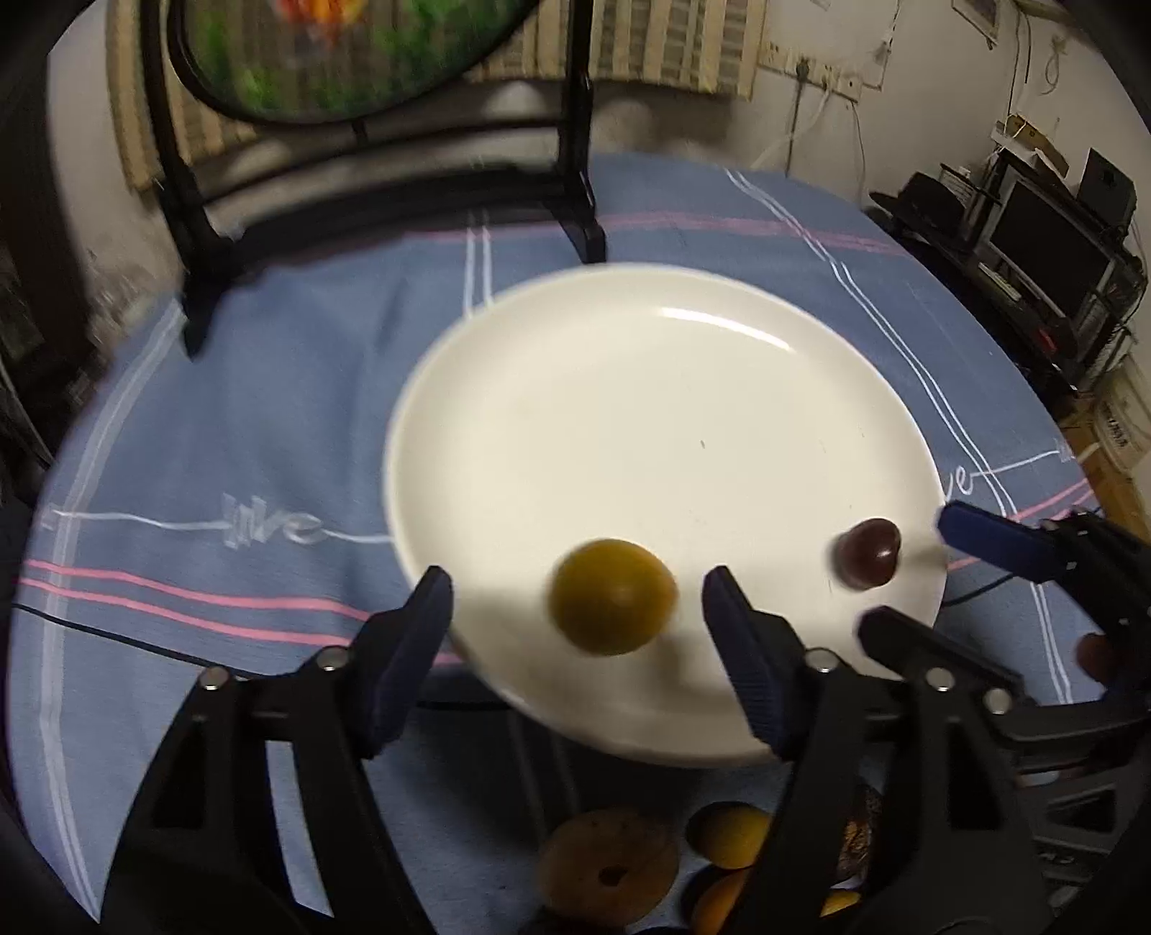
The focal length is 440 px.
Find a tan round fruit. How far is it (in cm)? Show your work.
Location: (613, 595)
Edges: (568, 639), (653, 554)
Span in pixels = √((653 - 568)² + (639 - 554)²) = 120 px
Physical span ≈ 3.7 cm
Distance from the camera = focal length · physical span / span in pixels = 440 · 3.7 / 120 = 13.6 cm
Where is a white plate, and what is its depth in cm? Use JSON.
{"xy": [681, 413], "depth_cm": 21.7}
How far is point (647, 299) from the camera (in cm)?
24.5
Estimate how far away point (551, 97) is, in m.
0.708
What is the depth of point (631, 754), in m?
0.103
